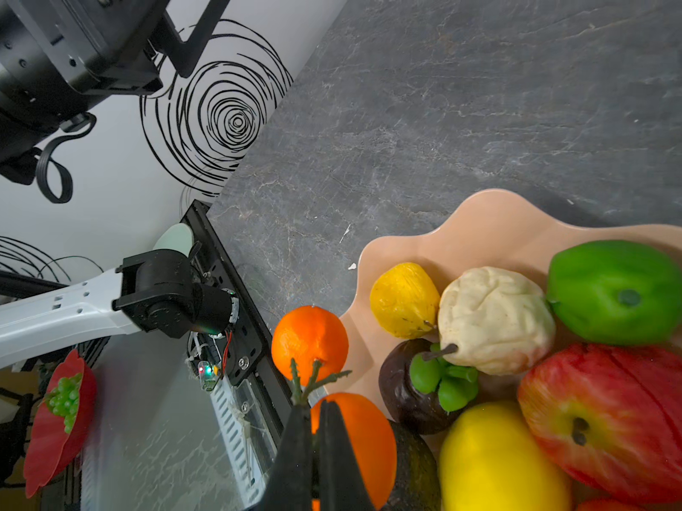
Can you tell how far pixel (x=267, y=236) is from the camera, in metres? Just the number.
0.439
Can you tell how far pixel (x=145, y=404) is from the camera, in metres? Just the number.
0.466
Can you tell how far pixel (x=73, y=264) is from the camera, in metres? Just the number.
0.534
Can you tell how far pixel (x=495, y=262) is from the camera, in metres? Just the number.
0.231
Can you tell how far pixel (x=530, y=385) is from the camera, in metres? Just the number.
0.165
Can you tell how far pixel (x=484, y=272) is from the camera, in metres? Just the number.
0.199
